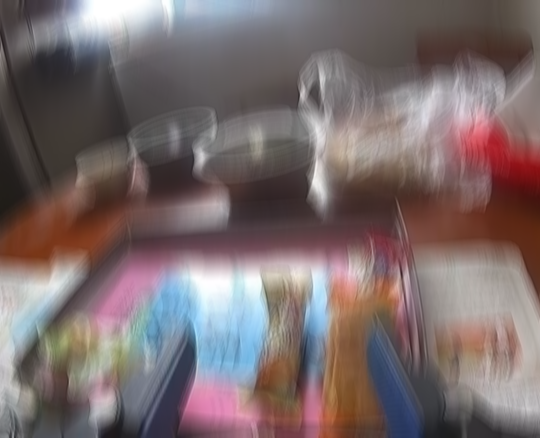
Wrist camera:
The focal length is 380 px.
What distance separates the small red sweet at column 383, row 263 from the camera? 262 millimeters
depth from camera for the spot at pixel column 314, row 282 319 millimeters
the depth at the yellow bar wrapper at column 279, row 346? 228 millimeters
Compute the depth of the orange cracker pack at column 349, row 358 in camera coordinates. 196 millimeters
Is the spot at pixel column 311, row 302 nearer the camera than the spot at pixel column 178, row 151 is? Yes
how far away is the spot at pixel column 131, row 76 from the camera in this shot 1372 millimeters
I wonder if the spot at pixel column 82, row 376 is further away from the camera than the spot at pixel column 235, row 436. Yes
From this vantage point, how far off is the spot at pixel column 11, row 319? 348 millimeters
